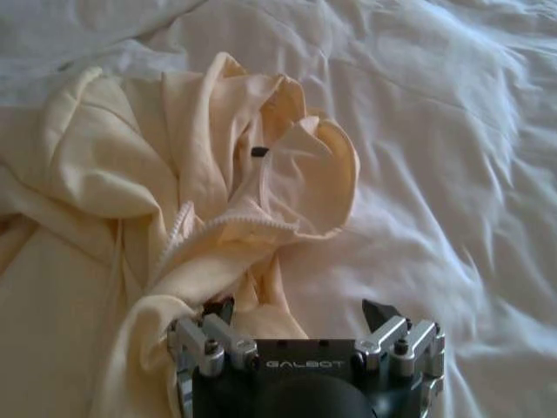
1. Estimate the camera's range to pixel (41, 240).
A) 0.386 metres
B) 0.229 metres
B) 0.229 metres
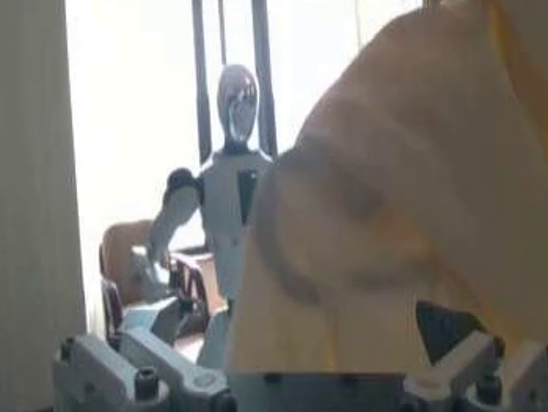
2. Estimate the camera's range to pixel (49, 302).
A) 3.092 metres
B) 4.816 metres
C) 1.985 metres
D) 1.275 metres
A) 3.092 metres
